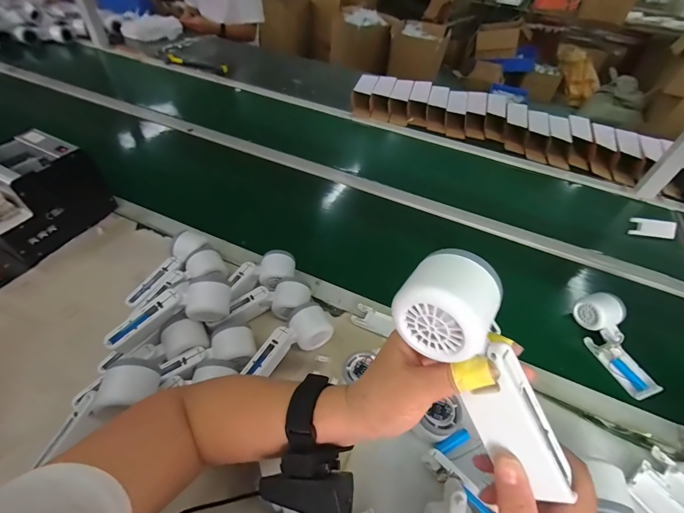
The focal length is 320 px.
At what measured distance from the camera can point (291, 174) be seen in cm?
122.6

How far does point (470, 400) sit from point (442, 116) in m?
0.966

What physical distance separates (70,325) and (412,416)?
532 millimetres

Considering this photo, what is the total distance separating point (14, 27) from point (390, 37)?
186.2 centimetres

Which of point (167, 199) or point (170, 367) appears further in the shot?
point (167, 199)

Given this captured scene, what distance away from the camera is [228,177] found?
3.379ft

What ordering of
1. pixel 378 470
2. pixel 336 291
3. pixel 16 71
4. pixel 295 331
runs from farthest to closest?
1. pixel 16 71
2. pixel 336 291
3. pixel 295 331
4. pixel 378 470

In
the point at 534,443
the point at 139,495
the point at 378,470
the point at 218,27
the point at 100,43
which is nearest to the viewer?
the point at 534,443

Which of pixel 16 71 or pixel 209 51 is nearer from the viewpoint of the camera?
pixel 16 71

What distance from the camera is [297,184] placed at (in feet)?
4.287

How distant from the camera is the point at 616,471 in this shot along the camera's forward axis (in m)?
0.373

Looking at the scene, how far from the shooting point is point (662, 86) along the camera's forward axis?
6.404ft

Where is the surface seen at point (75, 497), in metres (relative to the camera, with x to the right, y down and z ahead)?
(-0.164, 0.149, 0.199)

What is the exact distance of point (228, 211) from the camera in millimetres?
1116

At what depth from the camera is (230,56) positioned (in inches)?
59.07

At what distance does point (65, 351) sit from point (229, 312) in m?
0.250

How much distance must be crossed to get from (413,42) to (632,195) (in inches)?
67.26

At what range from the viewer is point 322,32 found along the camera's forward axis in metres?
2.290

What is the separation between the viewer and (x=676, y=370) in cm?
62.1

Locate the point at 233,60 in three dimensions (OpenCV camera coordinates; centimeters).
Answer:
(-51.3, -93.0, 152.6)

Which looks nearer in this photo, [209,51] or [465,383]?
[465,383]

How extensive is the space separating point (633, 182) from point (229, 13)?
1.692 metres

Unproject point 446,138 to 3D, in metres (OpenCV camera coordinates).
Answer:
(0.319, -0.360, 0.984)
